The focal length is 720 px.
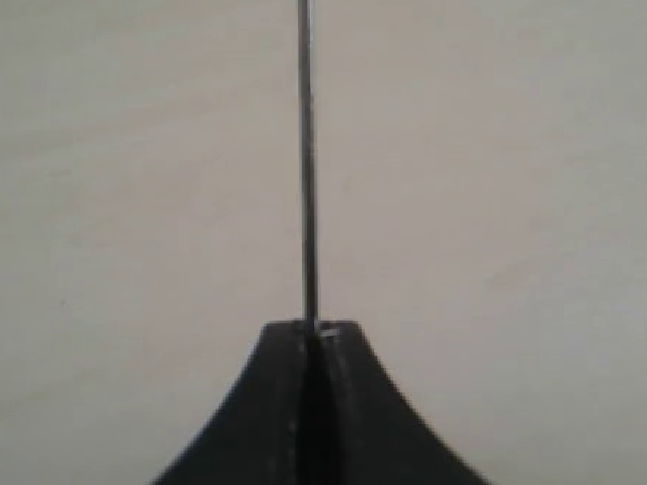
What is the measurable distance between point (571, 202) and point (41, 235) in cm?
21.7

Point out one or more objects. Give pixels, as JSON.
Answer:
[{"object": "skewer", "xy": [310, 86]}]

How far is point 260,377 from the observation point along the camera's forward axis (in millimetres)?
97

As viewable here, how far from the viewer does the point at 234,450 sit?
0.262ft

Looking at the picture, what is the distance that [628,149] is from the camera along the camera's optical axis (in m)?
0.30

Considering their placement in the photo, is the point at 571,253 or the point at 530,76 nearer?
the point at 571,253

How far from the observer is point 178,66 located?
1.073ft

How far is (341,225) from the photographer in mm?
294

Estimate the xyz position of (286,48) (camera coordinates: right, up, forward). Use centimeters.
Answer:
(-1.7, 9.0, 32.9)

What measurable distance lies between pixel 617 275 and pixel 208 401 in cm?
16.2

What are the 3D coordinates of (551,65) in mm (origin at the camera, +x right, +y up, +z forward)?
(101, 79, 319)

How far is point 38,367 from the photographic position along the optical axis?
27.7cm

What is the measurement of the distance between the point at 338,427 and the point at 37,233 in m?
0.24

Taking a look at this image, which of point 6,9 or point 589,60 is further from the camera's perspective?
point 6,9

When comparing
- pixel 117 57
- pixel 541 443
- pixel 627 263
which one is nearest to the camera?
pixel 541 443

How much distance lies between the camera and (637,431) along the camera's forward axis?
0.855ft

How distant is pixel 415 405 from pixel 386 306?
3.8cm

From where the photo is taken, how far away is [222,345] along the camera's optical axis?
27.7 cm
